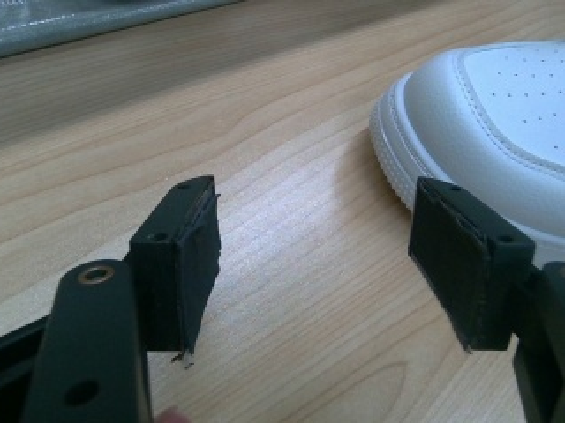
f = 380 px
From the lens, the spot at pixel (461, 115) is about 6 inches away.
From the lens, the spot at pixel (495, 111) is about 6 inches away.
From the lens, the spot at pixel (87, 231) is about 6 inches away.
From the lens, the spot at pixel (143, 46) is about 7 inches away.
From the lens, the spot at pixel (271, 267) is about 6 inches away.
